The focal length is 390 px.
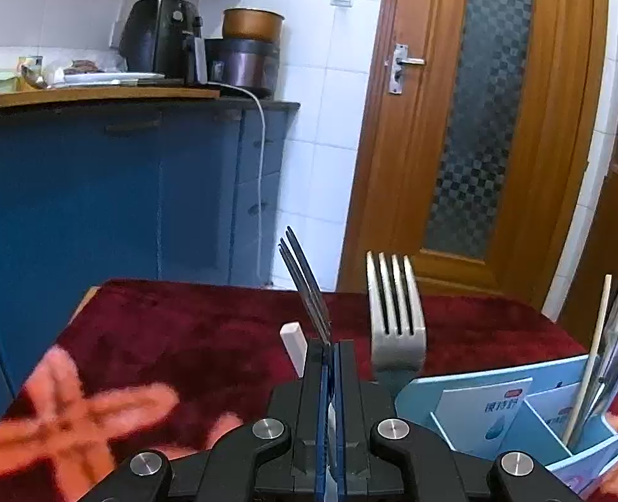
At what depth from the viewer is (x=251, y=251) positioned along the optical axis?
142.8 cm

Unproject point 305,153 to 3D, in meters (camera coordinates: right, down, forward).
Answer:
(-0.015, -0.379, 1.504)

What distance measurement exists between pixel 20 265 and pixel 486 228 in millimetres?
1399

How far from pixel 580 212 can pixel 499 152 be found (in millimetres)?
404

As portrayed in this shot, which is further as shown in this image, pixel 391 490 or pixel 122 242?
pixel 122 242

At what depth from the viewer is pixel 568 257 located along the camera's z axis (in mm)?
1277

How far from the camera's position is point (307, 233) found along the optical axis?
5.275 feet

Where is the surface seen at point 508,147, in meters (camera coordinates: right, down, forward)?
(0.702, -0.367, 1.234)

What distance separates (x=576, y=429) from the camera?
18.3 centimetres

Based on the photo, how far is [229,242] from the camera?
1.251 metres

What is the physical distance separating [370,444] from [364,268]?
1438mm

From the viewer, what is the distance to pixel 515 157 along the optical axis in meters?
1.237

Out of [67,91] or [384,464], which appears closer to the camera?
[384,464]

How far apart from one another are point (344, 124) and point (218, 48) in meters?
0.545

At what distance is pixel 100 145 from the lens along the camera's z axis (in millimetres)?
614

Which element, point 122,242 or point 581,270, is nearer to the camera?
point 122,242

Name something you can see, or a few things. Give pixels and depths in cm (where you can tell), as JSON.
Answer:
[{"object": "fork", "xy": [305, 287]}, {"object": "red patterned table", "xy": [151, 354], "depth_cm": 30.4}, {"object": "light blue divided holder", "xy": [534, 411], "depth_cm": 17.7}, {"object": "wooden door", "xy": [478, 80], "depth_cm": 117.8}, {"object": "chopstick", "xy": [591, 359], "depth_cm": 18.5}]

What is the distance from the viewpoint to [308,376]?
102 millimetres
